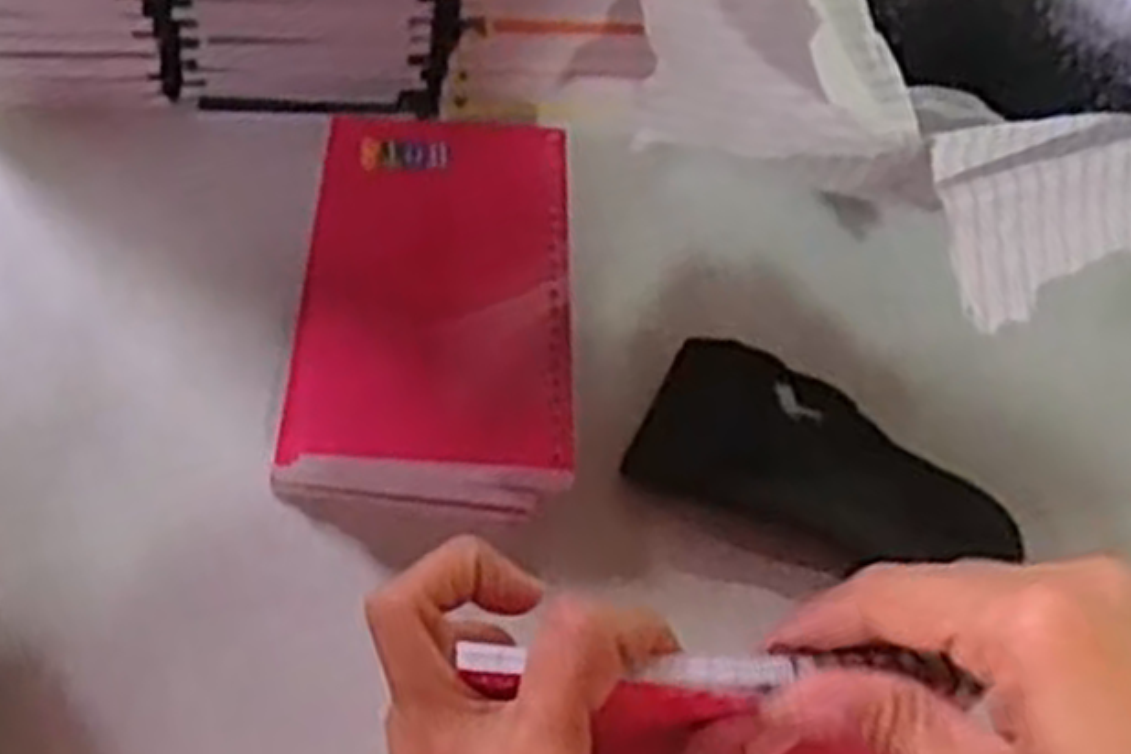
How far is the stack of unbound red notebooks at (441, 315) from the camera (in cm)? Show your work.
Endpoints: (427, 121), (429, 507)
Real size ≈ 12.6 cm
Size in pixels = sqrt((429 - 427)^2 + (507 - 121)^2) = 386 px
Focal length ≈ 1400 px
Depth = focal length * real size / size in pixels = 1400 * 12.6 / 386 = 45.7 cm
